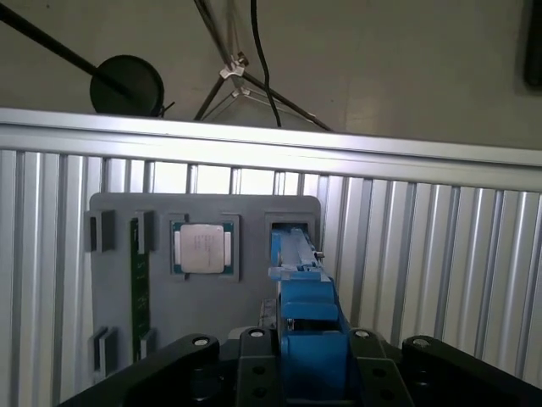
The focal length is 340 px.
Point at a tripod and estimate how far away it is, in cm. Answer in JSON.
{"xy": [234, 71], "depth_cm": 73.7}
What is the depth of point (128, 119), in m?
0.303
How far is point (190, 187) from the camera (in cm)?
30.7
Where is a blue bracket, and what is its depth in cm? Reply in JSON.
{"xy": [313, 326], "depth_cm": 12.2}
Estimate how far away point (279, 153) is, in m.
0.307
